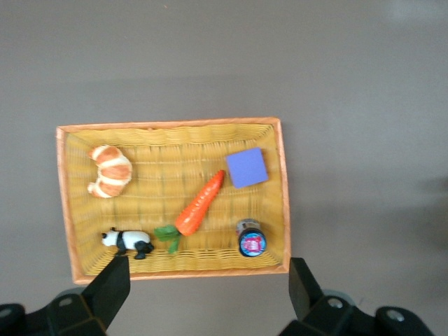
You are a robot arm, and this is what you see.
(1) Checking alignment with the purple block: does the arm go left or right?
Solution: Right.
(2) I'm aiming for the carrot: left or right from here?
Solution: Left.
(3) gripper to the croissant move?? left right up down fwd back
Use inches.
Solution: Left by 7.5 inches, then up by 1.8 inches, then forward by 12.8 inches.
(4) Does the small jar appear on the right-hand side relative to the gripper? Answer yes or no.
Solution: Yes.
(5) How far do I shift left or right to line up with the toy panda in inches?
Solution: Left by 6.2 inches.
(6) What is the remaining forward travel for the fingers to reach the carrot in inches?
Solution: 13.3 inches.
